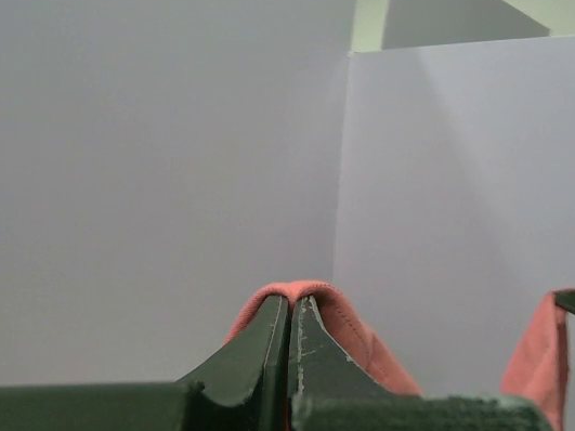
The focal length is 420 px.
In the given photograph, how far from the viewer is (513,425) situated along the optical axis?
3.0cm

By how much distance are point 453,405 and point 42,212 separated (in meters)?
0.759

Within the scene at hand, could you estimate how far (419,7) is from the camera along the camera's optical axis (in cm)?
109.1

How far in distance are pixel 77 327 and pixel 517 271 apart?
0.826 meters

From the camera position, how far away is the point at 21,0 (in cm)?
62.3

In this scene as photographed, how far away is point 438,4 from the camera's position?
1.131 metres

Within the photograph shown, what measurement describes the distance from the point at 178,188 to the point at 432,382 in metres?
0.730

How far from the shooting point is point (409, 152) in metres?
0.968

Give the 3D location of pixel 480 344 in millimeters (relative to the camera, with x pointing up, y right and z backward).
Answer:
(-280, 417, -874)

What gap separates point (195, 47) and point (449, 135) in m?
0.545

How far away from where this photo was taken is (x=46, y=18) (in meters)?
0.645

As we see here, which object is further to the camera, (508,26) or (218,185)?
(508,26)

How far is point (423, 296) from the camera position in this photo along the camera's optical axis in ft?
3.197

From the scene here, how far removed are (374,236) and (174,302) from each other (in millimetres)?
509

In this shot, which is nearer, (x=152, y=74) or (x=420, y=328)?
(x=152, y=74)

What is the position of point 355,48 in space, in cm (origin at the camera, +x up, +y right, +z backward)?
(42.8, 17.6, -108.4)

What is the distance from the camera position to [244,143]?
908mm

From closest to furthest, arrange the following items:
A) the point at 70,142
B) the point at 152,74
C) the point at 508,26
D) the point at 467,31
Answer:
the point at 70,142 < the point at 152,74 < the point at 467,31 < the point at 508,26

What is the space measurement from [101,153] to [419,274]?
714 mm

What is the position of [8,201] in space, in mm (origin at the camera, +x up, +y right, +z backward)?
(19, -413, -648)

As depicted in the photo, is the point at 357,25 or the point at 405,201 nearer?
the point at 405,201

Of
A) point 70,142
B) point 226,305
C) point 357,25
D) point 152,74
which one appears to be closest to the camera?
point 70,142

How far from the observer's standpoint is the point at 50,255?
0.699 m
